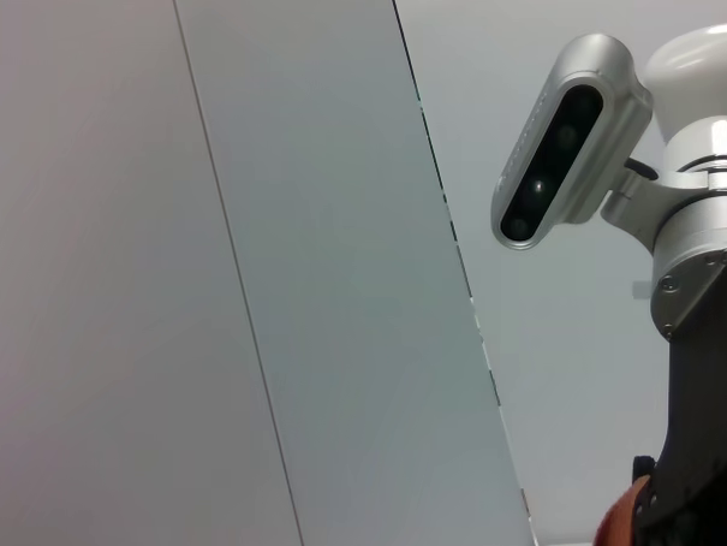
Between pixel (419, 229) and pixel (76, 28), the one closer to the camera is pixel (76, 28).
Looking through the camera, pixel (571, 231) is about 32.9in away.
The distance from the camera to pixel (25, 476) comes out to 15.3in.
Measured from the camera, pixel (385, 116) is 32.6in away.
Seen from the camera, pixel (469, 236) lies at a depth of 35.3in.
